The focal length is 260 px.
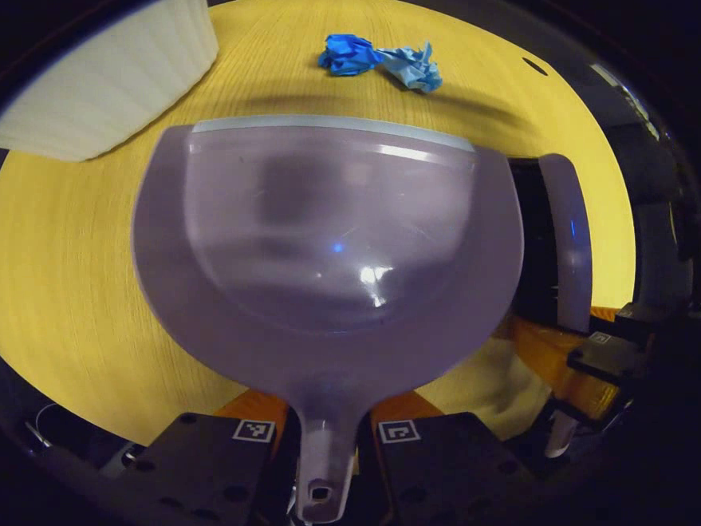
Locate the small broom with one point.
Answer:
(566,231)

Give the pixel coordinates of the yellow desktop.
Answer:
(57, 286)

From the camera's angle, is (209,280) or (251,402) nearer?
(251,402)

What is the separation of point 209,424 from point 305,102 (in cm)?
20.9

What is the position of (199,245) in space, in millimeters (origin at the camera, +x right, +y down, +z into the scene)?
(-90, -13, 134)

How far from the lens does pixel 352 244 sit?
143 mm

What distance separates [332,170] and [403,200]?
0.147 ft

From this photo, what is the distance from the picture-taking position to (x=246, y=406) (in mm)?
86

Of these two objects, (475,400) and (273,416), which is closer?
(273,416)

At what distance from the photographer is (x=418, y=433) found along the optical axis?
66mm

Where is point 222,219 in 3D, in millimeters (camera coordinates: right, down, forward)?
(-75, -30, 135)

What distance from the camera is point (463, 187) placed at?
0.144 meters

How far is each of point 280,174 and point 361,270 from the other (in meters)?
0.079

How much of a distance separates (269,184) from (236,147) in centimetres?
3.7

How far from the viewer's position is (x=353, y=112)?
146 millimetres

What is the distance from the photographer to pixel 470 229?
143 mm

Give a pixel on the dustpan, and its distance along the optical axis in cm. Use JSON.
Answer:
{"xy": [328, 248], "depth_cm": 14.2}

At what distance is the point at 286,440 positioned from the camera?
68 mm

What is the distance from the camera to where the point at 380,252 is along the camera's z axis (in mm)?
144
